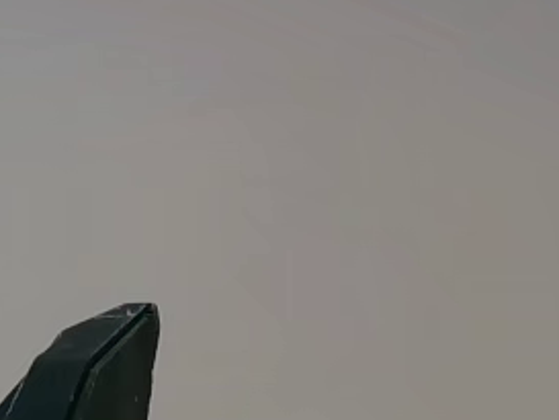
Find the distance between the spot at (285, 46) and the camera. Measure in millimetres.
469
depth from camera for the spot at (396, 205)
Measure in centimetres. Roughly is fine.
32
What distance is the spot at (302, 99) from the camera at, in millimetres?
411
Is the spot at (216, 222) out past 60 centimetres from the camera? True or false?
false
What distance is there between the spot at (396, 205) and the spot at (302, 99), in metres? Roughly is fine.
0.11
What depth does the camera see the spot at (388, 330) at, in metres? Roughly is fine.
0.25
